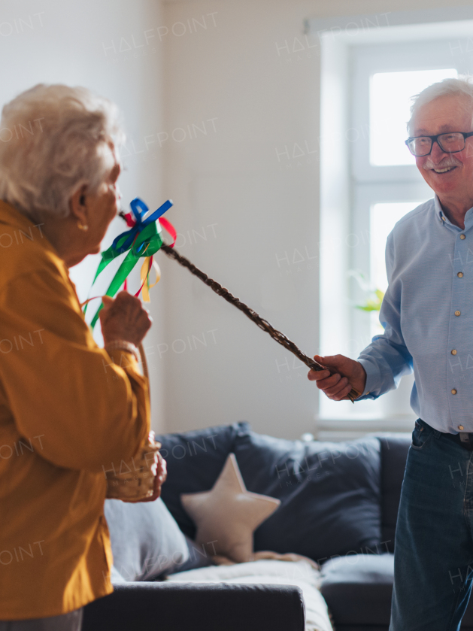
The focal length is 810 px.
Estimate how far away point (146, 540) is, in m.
2.697
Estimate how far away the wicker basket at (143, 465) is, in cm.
125.2
